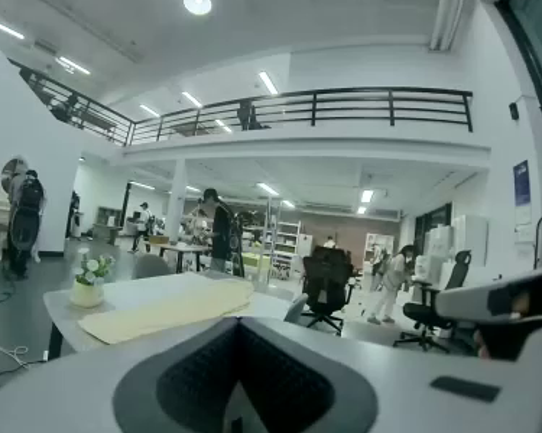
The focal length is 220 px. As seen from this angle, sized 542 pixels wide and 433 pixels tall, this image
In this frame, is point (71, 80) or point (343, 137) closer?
point (343, 137)

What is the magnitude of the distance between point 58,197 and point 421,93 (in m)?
6.332

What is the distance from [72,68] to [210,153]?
6.756 m

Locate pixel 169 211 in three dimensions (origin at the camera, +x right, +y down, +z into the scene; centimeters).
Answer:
(-210.3, -9.8, 423.4)

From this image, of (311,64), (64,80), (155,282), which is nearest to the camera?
(155,282)

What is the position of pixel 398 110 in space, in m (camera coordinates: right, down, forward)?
(2.088, -1.668, 3.136)

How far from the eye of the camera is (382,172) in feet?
13.974

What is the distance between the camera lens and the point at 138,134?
5.500 metres

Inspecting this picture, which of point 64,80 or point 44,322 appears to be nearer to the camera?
point 44,322

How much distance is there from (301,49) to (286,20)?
672 mm

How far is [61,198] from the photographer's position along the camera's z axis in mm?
2731

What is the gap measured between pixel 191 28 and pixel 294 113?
367.4 centimetres

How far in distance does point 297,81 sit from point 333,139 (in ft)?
5.231

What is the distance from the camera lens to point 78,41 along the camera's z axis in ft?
12.498

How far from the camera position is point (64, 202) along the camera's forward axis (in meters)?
2.795

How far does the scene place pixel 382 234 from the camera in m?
6.553

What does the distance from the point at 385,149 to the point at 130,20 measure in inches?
259.86

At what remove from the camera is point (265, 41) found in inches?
153.49

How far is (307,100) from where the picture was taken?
3.689 metres

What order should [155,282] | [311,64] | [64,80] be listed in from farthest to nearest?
1. [64,80]
2. [311,64]
3. [155,282]

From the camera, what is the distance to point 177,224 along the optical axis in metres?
4.272

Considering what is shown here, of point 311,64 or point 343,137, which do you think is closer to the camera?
point 343,137

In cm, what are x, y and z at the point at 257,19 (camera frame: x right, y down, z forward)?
(-12.5, -419.3, 367.6)
